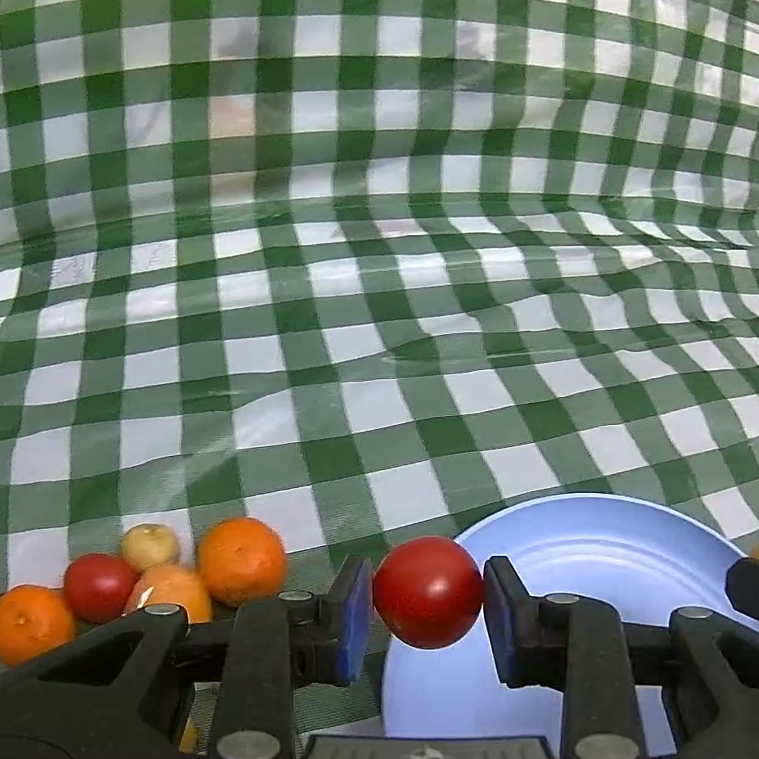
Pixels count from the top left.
Q: hey, in this photo is the red round fruit at [428, 591] on the left or right side of the light blue plate at [621, 557]?
a) right
b) left
A: b
Q: in terms of distance from the camera, is the red round fruit at [428, 591] farther or closer than the light blue plate at [621, 557]?
a) closer
b) farther
A: a
Q: Is a finger opening of 6 cm wide enough for the red round fruit at [428, 591]?
a) No
b) Yes
A: b
